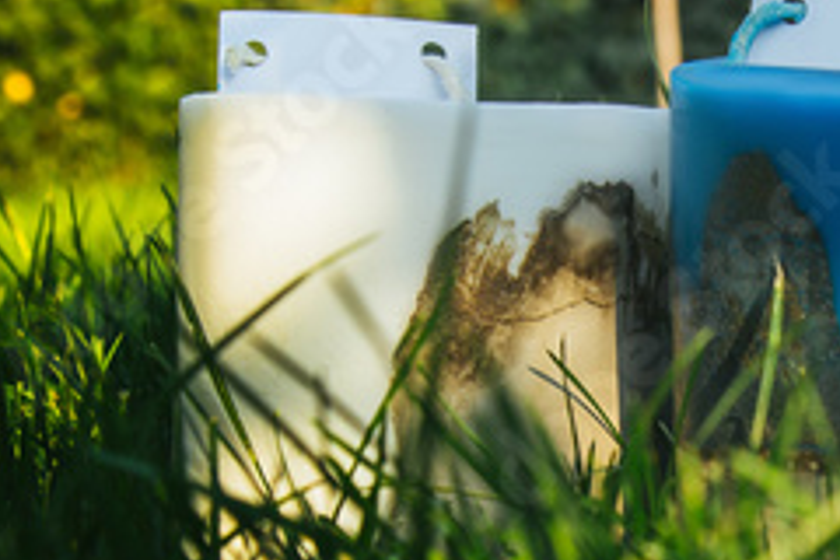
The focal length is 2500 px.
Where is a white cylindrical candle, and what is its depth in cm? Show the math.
Position in the image: (369, 264)
Opposite edges: (194, 302), (666, 215)
Apparent size = √((666 - 194)² + (302 - 215)²) = 480 px
Physical size ≈ 9.0 cm
Depth = focal length · physical size / apparent size = 2500 · 9.0 / 480 = 46.9 cm
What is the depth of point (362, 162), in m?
0.46
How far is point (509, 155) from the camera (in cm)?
46.9
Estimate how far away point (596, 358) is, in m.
0.48
